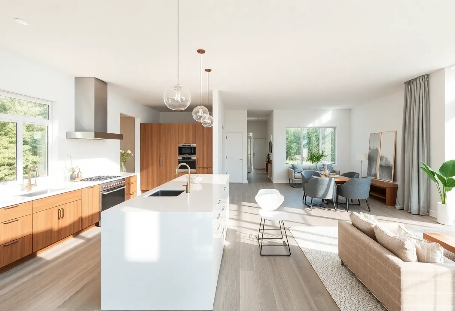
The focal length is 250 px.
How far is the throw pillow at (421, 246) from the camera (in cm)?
195.0
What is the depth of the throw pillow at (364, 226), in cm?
255.3
